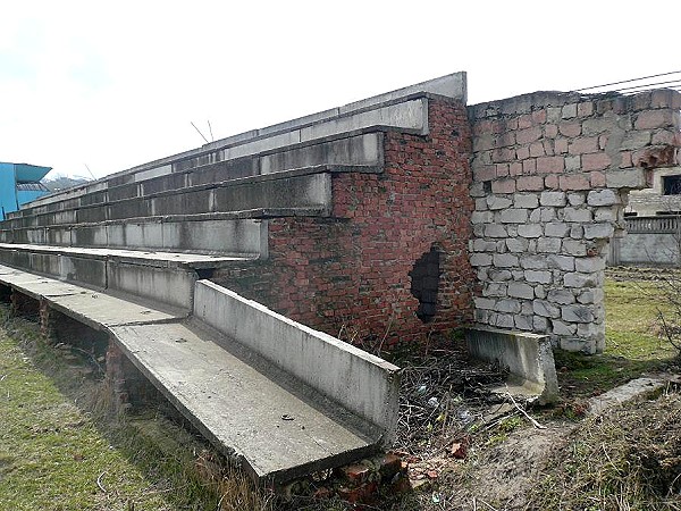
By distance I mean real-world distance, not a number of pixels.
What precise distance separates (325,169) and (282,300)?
5.39 ft

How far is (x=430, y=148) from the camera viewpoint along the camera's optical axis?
768 cm

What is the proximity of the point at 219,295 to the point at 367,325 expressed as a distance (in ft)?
8.09

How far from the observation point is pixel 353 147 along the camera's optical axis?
7246 millimetres

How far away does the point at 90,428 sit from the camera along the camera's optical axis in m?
4.77

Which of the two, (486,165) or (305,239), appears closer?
(305,239)

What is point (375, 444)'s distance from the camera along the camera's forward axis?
10.7 feet

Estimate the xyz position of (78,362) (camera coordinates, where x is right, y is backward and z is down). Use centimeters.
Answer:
(-322, -672, 132)

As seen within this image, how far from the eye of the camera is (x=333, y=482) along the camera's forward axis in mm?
3176

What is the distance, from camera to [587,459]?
11.6 feet

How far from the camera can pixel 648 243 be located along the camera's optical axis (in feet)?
64.0

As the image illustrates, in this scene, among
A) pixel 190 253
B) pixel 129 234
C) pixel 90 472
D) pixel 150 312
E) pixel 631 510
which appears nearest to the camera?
pixel 631 510

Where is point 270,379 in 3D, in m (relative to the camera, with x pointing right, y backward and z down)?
(-0.53, -4.19, 0.95)

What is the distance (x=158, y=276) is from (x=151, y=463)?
290cm

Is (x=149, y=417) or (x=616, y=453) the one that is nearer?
(x=616, y=453)

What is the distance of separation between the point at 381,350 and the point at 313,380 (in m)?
3.35

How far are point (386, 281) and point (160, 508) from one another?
440 centimetres

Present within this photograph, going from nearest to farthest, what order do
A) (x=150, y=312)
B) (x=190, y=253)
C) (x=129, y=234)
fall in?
(x=150, y=312), (x=190, y=253), (x=129, y=234)

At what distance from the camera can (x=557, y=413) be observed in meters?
5.09

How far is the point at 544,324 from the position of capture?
298 inches

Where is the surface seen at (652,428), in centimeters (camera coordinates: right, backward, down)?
(205, -359, 114)

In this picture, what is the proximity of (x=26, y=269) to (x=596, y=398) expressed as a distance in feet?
39.2

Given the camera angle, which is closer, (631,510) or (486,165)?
(631,510)
